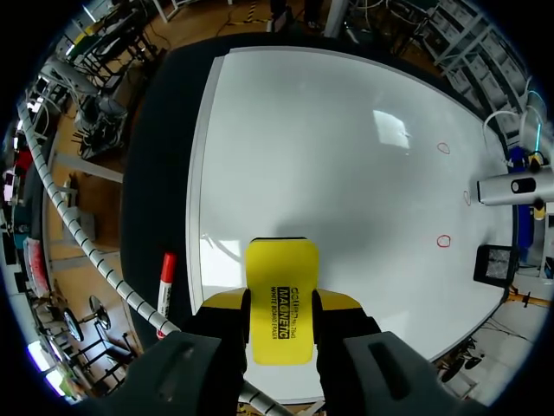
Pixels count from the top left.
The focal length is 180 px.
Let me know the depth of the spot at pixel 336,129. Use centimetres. Approx. 20.1 cm.
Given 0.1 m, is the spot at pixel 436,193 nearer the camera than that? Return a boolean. False
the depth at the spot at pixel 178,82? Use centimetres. Approx. 20.6 cm.
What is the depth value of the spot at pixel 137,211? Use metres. Approx. 0.194 m.
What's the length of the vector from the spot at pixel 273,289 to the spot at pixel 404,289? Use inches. Approx. 7.9 in.
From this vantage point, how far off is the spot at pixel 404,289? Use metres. Approx. 0.190 m.
